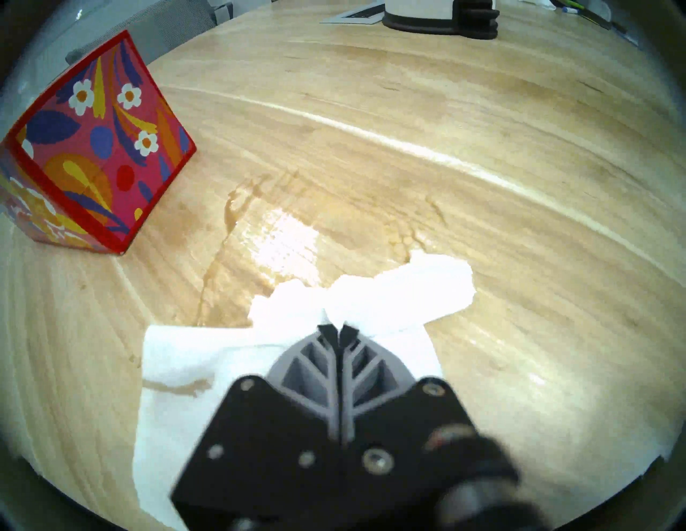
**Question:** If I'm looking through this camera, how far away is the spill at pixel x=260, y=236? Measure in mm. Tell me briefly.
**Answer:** Estimated at 158mm.

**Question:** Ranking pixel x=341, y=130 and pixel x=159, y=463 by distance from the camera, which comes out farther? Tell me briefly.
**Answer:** Farther: pixel x=341, y=130

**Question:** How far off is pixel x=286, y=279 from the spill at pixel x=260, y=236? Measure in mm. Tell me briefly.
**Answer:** Somewhere around 37mm.

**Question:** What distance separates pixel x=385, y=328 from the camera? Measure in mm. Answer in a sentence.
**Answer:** That's 121mm.

